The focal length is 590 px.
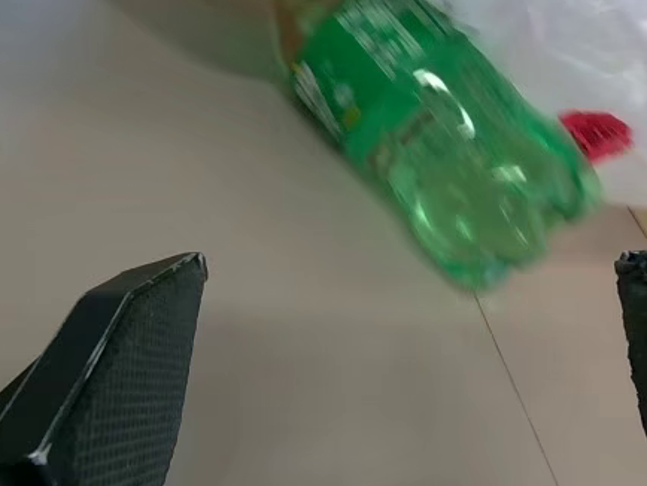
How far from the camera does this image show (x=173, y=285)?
0.293 feet

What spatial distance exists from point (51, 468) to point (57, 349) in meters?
0.01

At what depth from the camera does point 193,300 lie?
0.10 metres

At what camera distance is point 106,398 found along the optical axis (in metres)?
0.07

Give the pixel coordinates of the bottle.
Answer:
[436, 143]

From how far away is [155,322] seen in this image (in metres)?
0.08

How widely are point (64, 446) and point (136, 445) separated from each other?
14mm

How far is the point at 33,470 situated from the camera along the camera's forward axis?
58 millimetres

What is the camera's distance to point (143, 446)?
76 millimetres

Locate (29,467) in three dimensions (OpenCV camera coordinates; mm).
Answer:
(-28, 21, 58)

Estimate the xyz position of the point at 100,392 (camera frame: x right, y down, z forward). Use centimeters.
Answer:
(-2.4, 1.6, 6.5)

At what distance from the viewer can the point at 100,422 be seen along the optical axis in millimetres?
65

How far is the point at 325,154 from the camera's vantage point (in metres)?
0.22
